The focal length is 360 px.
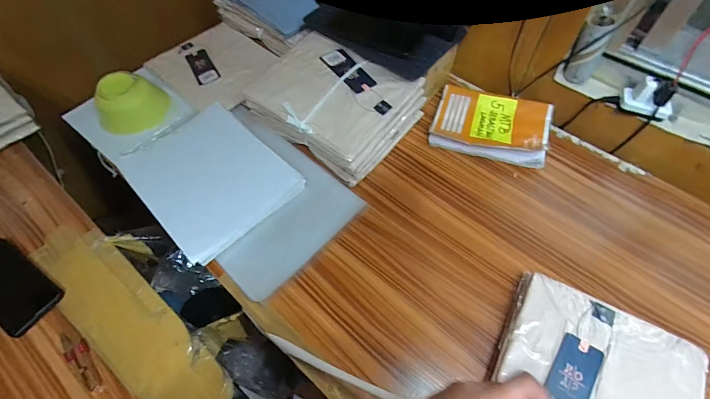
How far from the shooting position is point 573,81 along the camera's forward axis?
2.064 ft

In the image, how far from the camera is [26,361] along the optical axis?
496 millimetres

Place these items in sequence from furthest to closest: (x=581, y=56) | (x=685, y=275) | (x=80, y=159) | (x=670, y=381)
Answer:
(x=80, y=159)
(x=581, y=56)
(x=685, y=275)
(x=670, y=381)

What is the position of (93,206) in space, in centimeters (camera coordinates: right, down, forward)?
(-79.3, 2.1, 109.0)

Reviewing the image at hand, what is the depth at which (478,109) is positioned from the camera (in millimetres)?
684

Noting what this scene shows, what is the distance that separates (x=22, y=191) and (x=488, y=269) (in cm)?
81.7

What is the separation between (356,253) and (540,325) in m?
0.264

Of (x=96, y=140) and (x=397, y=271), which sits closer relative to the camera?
(x=397, y=271)

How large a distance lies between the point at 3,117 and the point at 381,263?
30.06 inches

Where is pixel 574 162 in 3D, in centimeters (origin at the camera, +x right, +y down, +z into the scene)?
(38.8, -6.6, 63.5)

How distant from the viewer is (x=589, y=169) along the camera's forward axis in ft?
2.058

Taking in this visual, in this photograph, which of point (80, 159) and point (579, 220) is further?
point (80, 159)

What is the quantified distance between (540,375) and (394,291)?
8.04 inches

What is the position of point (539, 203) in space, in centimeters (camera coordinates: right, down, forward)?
(30.9, 0.6, 60.0)

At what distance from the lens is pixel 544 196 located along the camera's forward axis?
607mm

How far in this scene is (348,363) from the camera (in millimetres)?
483

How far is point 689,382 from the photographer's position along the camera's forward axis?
41.9cm

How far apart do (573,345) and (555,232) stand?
19.0 centimetres

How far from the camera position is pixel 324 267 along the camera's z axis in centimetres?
54.5

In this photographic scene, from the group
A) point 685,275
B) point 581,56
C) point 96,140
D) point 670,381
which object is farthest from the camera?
point 96,140

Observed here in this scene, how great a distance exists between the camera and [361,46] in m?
0.670

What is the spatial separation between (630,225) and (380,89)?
0.461 metres
